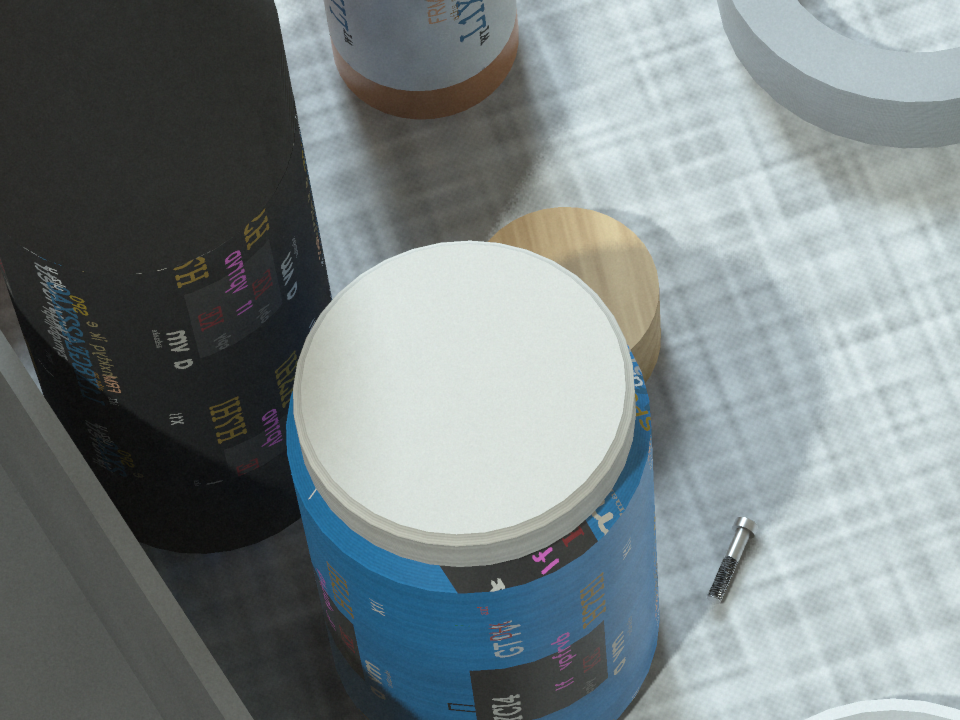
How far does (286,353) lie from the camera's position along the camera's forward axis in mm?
967

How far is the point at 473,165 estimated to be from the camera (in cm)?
108.4

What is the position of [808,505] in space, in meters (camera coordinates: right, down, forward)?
(0.084, 0.037, 1.032)

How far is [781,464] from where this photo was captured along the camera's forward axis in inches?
40.88

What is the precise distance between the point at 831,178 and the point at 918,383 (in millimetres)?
65

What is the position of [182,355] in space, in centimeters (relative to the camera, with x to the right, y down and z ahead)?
(-6.9, -0.1, 94.0)

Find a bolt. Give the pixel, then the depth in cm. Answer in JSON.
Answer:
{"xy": [732, 557], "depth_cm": 102.2}

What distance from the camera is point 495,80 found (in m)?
1.091

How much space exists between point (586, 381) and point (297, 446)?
0.069 m

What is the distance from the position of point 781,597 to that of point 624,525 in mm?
117

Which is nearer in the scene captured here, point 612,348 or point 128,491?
point 612,348

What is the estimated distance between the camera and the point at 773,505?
1033 mm

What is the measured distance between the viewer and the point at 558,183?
1.080 metres

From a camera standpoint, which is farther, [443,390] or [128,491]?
[128,491]

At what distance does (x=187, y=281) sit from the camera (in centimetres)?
91.1

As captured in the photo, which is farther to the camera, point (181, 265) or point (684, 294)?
point (684, 294)

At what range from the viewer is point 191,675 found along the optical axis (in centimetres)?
90.0

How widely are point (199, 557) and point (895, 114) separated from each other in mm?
217
